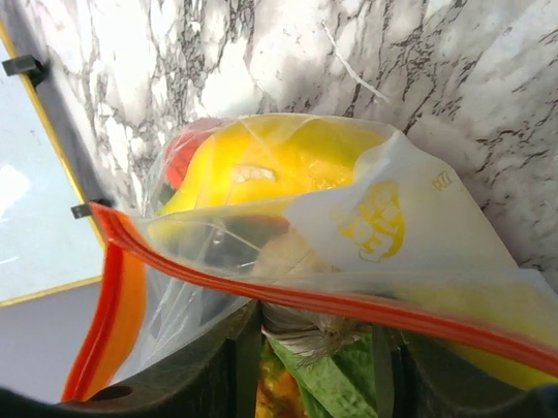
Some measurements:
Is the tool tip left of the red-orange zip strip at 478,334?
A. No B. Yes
B
